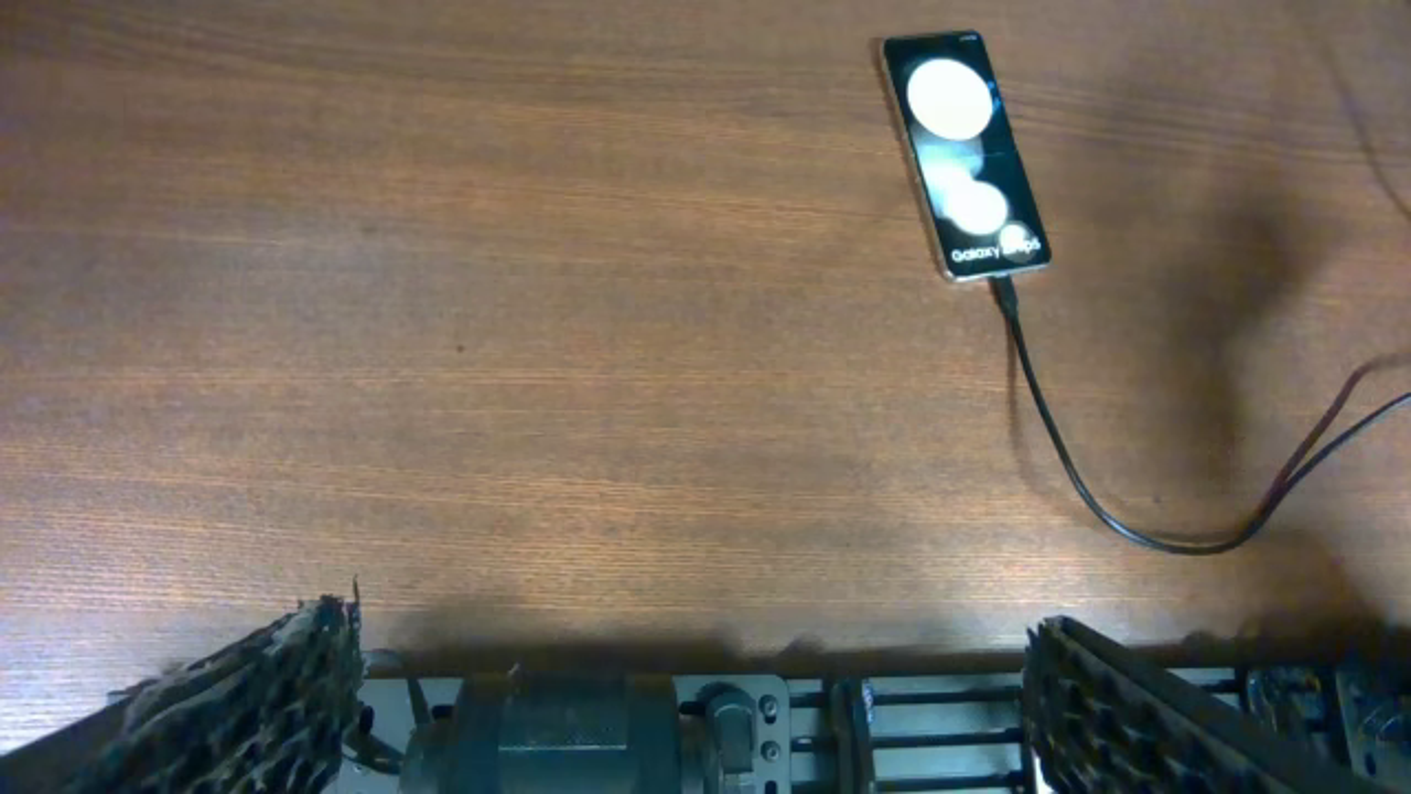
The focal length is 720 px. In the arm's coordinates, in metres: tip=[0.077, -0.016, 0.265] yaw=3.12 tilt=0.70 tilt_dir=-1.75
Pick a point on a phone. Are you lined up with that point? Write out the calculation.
Phone: at (986, 234)
Spot straight below the gripper: (629, 588)
Offset right in the image ≈ 0.207 m
Offset up in the image ≈ 0.210 m
Image right, in the arm's axes = (cos(yaw), sin(yaw)) = (cos(3.12), sin(3.12)) = (-1.000, 0.022)
Image up, in the arm's axes = (-sin(yaw), cos(yaw)) = (-0.022, -1.000)
Move = offset right * image right + offset up * image up = 0.207 * (-1.000, 0.022) + 0.210 * (-0.022, -1.000) = (-0.212, -0.205) m
Goal = tip + move = (0.077, -0.016) + (-0.212, -0.205) = (-0.135, -0.221) m
Length of the move = sqrt((-0.212)^2 + (-0.205)^2) = 0.295 m
Lined up (within 0.02 m)? 0.295 >= 0.02, so no
